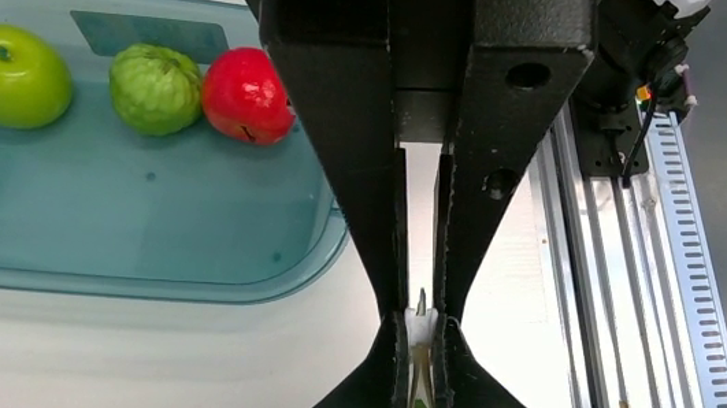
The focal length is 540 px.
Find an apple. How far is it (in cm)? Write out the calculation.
Position in the image: (32, 78)
Opposite edges: (33, 34), (33, 128)
Size in the image = 128 - 34 = 94 px
Physical size ~ 7.4 cm
Depth = focal length * physical size / size in the image = 540 * 7.4 / 94 = 42.5 cm
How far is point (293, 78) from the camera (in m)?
0.095
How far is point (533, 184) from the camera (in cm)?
52.1
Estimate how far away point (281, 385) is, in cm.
43.5
